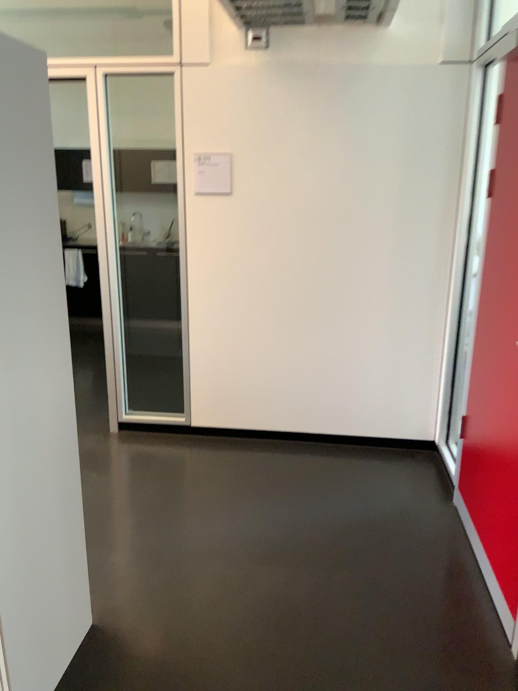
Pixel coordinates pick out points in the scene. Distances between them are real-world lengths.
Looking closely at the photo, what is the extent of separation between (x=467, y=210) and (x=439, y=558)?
67.9 inches

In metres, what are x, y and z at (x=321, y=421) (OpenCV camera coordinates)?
(0.39, 0.51, 3.52)

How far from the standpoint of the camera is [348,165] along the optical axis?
3121 millimetres

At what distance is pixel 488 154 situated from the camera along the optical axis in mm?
2379

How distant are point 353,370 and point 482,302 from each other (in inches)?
43.0

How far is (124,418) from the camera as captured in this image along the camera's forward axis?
369 cm

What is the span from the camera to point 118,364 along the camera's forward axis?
11.7 feet

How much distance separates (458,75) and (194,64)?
138 centimetres

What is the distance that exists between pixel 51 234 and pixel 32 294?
0.18 metres

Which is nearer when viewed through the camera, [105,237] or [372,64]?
[372,64]

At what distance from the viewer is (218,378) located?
352 cm

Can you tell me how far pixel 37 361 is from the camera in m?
1.62

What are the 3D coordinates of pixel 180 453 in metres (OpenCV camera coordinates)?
(-0.46, 0.69, 3.44)

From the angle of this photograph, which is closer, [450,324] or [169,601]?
[169,601]

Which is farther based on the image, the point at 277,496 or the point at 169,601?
the point at 277,496

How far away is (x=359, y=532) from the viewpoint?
2.66 metres

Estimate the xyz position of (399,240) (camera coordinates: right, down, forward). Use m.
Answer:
(0.79, -0.54, 3.20)

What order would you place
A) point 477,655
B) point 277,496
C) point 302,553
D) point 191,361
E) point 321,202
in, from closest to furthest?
point 477,655 < point 302,553 < point 277,496 < point 321,202 < point 191,361

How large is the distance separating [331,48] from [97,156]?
140 cm

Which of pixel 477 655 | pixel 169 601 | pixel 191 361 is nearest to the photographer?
pixel 477 655

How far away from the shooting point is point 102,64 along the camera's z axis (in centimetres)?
313

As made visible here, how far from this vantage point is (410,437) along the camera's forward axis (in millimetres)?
3490

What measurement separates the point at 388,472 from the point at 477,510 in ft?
2.92
